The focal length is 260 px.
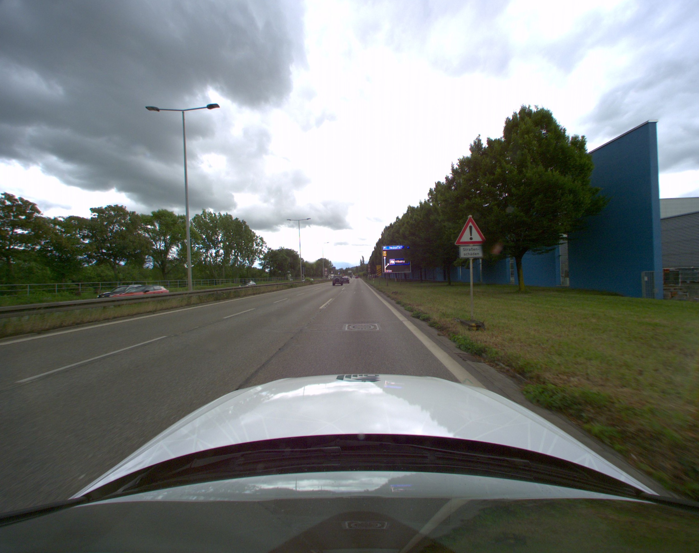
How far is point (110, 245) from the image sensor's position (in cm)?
3271

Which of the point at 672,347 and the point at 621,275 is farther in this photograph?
the point at 621,275

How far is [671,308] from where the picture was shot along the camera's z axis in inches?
305

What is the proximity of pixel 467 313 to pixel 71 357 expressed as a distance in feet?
33.5

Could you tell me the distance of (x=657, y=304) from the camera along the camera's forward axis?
29.0 feet

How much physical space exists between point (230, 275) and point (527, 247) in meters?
75.0

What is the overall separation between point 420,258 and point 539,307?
18.8m

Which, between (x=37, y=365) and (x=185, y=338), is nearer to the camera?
(x=37, y=365)

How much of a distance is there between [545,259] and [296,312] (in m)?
20.5

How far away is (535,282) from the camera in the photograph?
22.2 metres

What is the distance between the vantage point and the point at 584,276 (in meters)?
17.4

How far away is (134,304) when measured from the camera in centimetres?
1151

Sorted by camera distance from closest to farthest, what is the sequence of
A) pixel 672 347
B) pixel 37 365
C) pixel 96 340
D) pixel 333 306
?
pixel 672 347
pixel 37 365
pixel 96 340
pixel 333 306

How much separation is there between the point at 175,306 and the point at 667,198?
6611cm

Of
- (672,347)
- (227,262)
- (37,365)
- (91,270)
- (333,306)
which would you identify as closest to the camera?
(672,347)

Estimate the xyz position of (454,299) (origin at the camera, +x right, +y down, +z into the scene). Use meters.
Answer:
(5.23, 1.26, 13.65)

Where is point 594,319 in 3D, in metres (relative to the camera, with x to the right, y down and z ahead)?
(6.05, 1.11, 6.60)

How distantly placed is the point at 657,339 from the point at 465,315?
3.72 metres

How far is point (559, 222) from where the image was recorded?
13631mm

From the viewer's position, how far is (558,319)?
6.98 meters

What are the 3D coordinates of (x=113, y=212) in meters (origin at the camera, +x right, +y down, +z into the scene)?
(-31.36, -8.04, 34.04)

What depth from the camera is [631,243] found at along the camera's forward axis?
47.1ft

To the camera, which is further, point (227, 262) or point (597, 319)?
point (227, 262)
